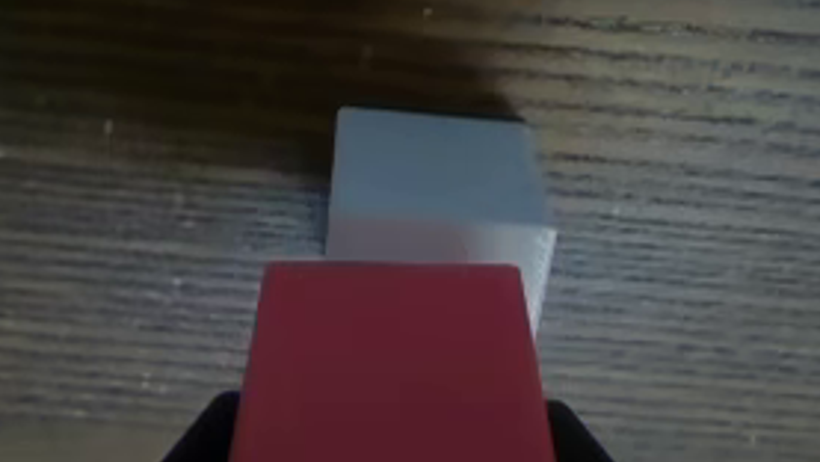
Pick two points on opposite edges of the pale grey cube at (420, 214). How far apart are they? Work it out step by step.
Physical size ~ 2.6 cm
Edge pixels: (331, 207), (552, 226)
Size in the image = sqrt((552 - 331)**2 + (226 - 207)**2) = 222 px
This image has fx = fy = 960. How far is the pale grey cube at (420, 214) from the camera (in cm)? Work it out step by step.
Depth = focal length * physical size / size in the image = 960 * 2.6 / 222 = 11.2 cm
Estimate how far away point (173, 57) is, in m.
0.126
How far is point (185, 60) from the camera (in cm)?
12.6
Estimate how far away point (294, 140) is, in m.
0.131
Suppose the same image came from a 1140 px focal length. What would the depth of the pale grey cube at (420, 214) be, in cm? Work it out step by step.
Depth = focal length * physical size / size in the image = 1140 * 2.6 / 222 = 13.4 cm
